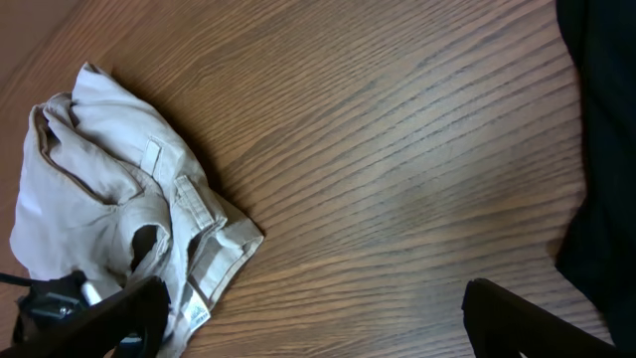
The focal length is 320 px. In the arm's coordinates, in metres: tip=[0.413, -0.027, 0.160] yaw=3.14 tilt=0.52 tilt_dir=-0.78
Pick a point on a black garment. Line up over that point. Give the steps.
Black garment: at (597, 21)
Spot straight below the gripper: (397, 208)
Error right in the picture ≈ 0.110 m
Error up in the picture ≈ 0.116 m
Picture right, in the arm's axes = (cos(yaw), sin(yaw)) = (cos(3.14), sin(3.14)) = (-1.000, 0.002)
Picture up, in the arm's axes = (-sin(yaw), cos(yaw)) = (-0.002, -1.000)
Move = error right × picture right + error up × picture up = 0.110 × (-1.000, 0.002) + 0.116 × (-0.002, -1.000) = (-0.110, -0.116) m
Target = tip + move = (0.413, -0.027) + (-0.110, -0.116) = (0.303, -0.143) m
Length of the move = √((-0.110)² + (-0.116)²) = 0.160 m
Lined up before the move (within 0.02 m)? 0.160 ≥ 0.02, so no
